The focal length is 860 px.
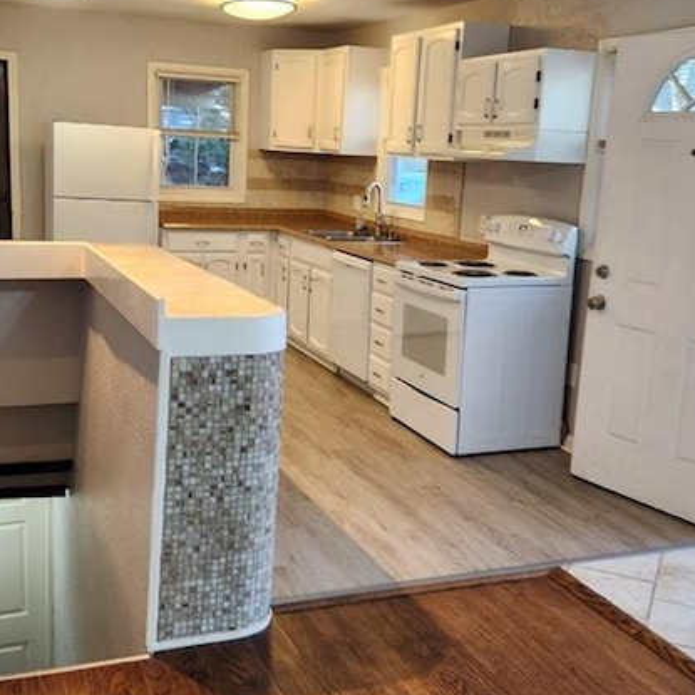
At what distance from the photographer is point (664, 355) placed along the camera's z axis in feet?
11.9

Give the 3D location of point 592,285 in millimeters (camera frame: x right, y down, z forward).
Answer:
(1101, -281, 3901)

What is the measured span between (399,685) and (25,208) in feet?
17.0

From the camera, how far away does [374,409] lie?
16.4ft

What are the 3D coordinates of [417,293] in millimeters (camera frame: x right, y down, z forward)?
(364, -280, 4465)

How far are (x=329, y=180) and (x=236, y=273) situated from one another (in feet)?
4.45

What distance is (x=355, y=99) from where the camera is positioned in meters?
6.06

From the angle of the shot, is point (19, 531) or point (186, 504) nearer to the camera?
point (186, 504)

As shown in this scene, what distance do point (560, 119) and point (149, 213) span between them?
3.12m

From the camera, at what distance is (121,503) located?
2880 millimetres

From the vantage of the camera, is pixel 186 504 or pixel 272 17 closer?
pixel 186 504

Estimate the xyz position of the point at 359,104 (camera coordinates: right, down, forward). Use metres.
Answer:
(0.08, -1.73, 6.08)

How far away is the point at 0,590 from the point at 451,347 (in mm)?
2910

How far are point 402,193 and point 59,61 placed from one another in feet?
9.07

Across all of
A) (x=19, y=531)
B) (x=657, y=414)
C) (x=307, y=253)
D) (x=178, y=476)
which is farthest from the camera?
(x=307, y=253)

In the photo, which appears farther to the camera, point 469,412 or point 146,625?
point 469,412

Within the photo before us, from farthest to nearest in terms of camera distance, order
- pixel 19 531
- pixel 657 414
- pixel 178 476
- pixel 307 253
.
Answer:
1. pixel 307 253
2. pixel 19 531
3. pixel 657 414
4. pixel 178 476

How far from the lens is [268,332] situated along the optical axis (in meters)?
2.28

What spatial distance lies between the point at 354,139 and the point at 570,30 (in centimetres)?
208

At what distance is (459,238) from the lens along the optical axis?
5332 mm

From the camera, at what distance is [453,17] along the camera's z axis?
5.37 m

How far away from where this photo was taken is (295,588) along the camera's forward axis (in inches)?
110

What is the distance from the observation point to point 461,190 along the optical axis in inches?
209
